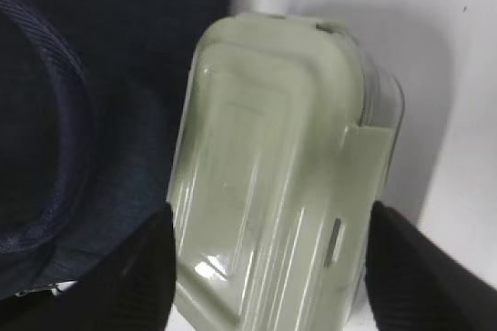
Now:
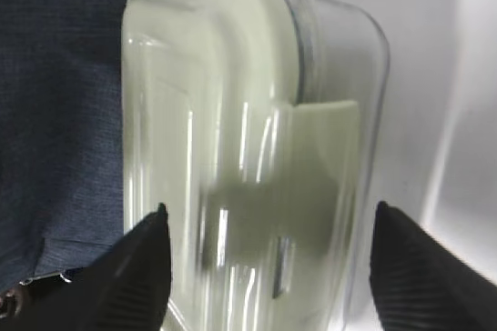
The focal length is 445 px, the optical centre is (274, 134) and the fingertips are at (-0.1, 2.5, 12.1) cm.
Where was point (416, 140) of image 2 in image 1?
[415, 163]
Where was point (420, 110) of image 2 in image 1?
[421, 143]
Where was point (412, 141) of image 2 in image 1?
[412, 164]
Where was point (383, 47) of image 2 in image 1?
[401, 98]
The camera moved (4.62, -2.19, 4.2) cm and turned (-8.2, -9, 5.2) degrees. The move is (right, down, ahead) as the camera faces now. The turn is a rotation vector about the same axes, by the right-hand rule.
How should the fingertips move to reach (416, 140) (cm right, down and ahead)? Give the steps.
Match in image 1: (415, 163)
Lens distortion: small
Corrected for the turn = (415, 163) rotated by (8.2, 9, -5.2) degrees = (497, 82)
Shift in x = 497 - 416 = 81 px
Pixels from centre = 497 - 274 = 223 px
Depth = (focal length * move right - pixels from centre * move ahead) / shift = (445 * 4.62 - 223 * 4.2) / 81 = (2055.9 - 936.6) / 81 = 1119.3 / 81 = 13.8 cm
Right of the camera = (x - centre x) * depth / focal length = (416 - 274) * 13.8 / 445 = 4.4 cm
Down from the camera = (y - centre y) * depth / focal length = (140 - 134) * 13.8 / 445 = 0.2 cm
Offset = (right, down, depth) - fingertips = (4.4, 0.2, 13.8) - (-0.1, 2.5, 12.1) = (4.5, -2.3, 1.7) cm
Is that point where the fingertips would close? no
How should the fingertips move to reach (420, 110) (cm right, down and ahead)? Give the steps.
Match in image 1: (421, 143)
Lens distortion: small
Corrected for the turn = (421, 143) rotated by (8.2, 9, -5.2) degrees = (503, 60)
Shift in x = 503 - 420 = 83 px
Pixels from centre = 503 - 274 = 229 px
Depth = (focal length * move right - pixels from centre * move ahead) / shift = (445 * 4.62 - 229 * 4.2) / 83 = (2055.9 - 961.8) / 83 = 1094.1 / 83 = 13.2 cm
Right of the camera = (x - centre x) * depth / focal length = (420 - 274) * 13.2 / 445 = 4.3 cm
Down from the camera = (y - centre y) * depth / focal length = (110 - 134) * 13.2 / 445 = -0.7 cm
Offset = (right, down, depth) - fingertips = (4.3, -0.7, 13.2) - (-0.1, 2.5, 12.1) = (4.4, -3.2, 1.1) cm
Is that point where the fingertips would close? no
